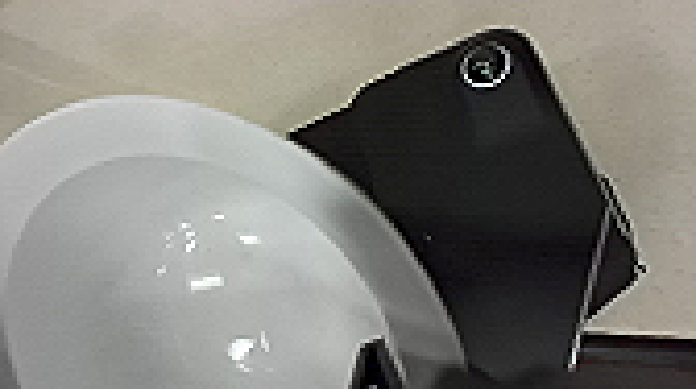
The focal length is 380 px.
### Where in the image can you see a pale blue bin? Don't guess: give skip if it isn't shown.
skip

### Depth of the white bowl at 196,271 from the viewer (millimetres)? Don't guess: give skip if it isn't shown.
The white bowl at 196,271 lies at roughly 171 mm from the camera.

